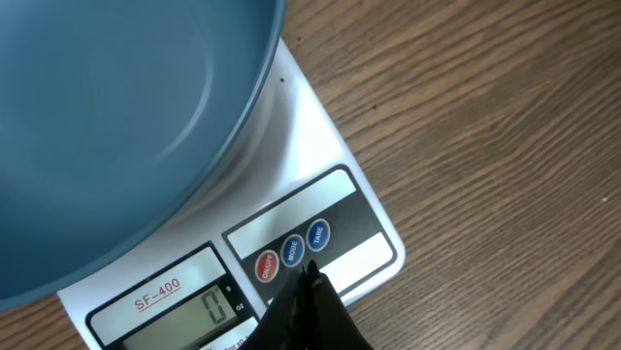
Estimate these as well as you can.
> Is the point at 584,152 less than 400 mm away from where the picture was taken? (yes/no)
Yes
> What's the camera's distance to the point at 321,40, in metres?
Roughly 0.181 m
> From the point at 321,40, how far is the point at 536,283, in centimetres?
Roughly 18.0 cm
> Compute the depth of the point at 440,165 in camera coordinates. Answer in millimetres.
Roughly 176 mm
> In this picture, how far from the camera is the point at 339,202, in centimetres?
Roughly 15.3 cm
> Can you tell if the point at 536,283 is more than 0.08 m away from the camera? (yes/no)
Yes
